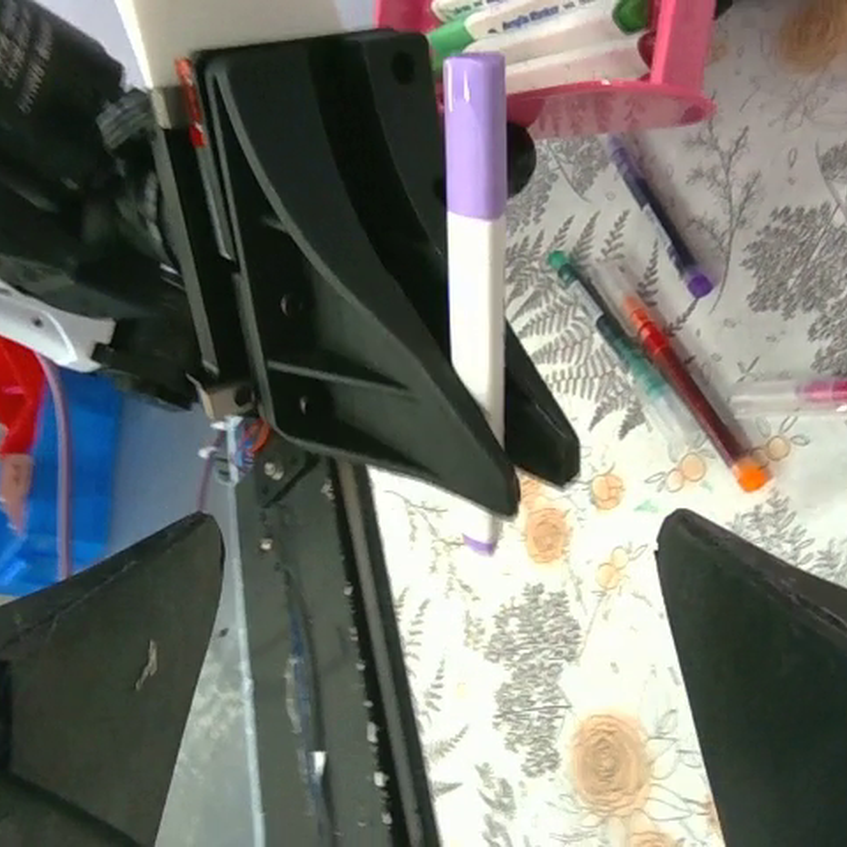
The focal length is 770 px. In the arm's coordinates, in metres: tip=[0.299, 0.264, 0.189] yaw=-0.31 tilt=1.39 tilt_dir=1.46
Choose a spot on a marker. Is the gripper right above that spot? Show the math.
Marker: pixel (475, 71)
Spot straight below the gripper: (834, 632)
Offset right in the picture ≈ 0.040 m, after correcting for the viewing angle (in raw pixels, the point is left of the landing spot)
Offset up in the picture ≈ 0.068 m
Picture right, in the arm's axes = (cos(yaw), sin(yaw)) = (cos(-0.31), sin(-0.31)) = (0.952, -0.305)
Picture up, in the arm's axes = (-sin(yaw), cos(yaw)) = (0.305, 0.952)
Move = offset right × picture right + offset up × picture up = 0.040 × (0.952, -0.305) + 0.068 × (0.305, 0.952) = (0.059, 0.053) m
New position = tip + move = (0.299, 0.264) + (0.059, 0.053) = (0.358, 0.317) m
Length of the move = √(0.059² + 0.053²) = 0.079 m
Lined up (within 0.02 m)? 0.079 ≥ 0.02, so no
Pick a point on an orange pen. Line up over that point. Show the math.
Orange pen: pixel (750, 472)
Spot straight below the gripper: (834, 632)
Offset right in the picture ≈ -0.016 m
Offset up in the picture ≈ 0.062 m
Picture right, in the arm's axes = (cos(yaw), sin(yaw)) = (cos(-0.31), sin(-0.31)) = (0.952, -0.305)
Picture up, in the arm's axes = (-sin(yaw), cos(yaw)) = (0.305, 0.952)
Move = offset right × picture right + offset up × picture up = -0.016 × (0.952, -0.305) + 0.062 × (0.305, 0.952) = (0.004, 0.064) m
New position = tip + move = (0.299, 0.264) + (0.004, 0.064) = (0.303, 0.328) m
Length of the move = √(0.004² + 0.064²) = 0.064 m
Lined up to begin with (within 0.02 m)? 0.064 ≥ 0.02, so no
